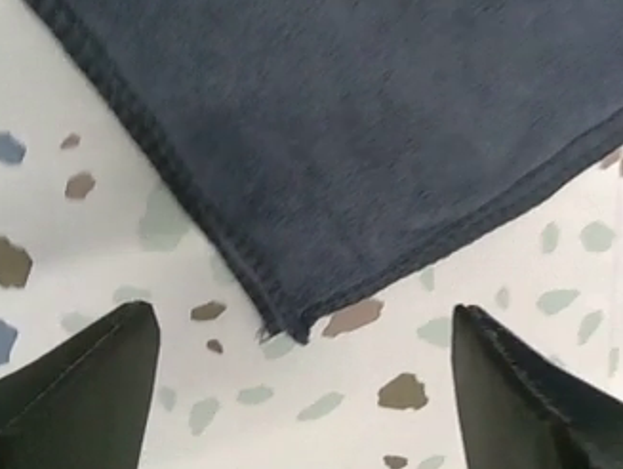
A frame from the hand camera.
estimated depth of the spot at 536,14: 21.7 centimeters
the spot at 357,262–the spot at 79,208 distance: 8.3 centimeters
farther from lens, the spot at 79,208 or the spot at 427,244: the spot at 427,244
